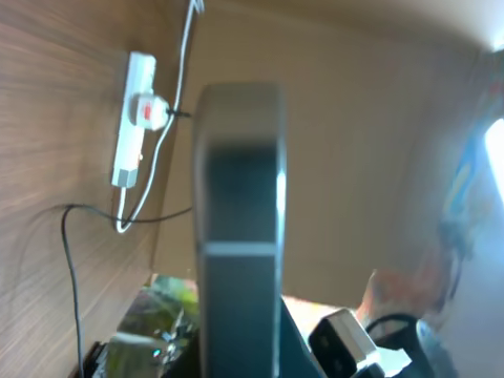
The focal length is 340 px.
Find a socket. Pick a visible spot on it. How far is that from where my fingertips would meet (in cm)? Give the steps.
Where the fingertips would meet: at (248, 310), depth ~ 9.5 cm
Socket: at (142, 63), depth ~ 48.5 cm
Ahead = object depth - fingertip depth = 48.5 - 9.5 = 39.0 cm
Right of the fingertips ~ -15.6 cm
Down from the fingertips ~ -21.5 cm
Straight-line distance = sqrt(ahead**2 + right**2 + down**2) = sqrt(39.0**2 + (-15.6)**2 + (-21.5)**2) = 47.2 cm
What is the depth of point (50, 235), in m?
0.372
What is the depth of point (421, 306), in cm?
275.1
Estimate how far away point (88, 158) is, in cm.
42.4
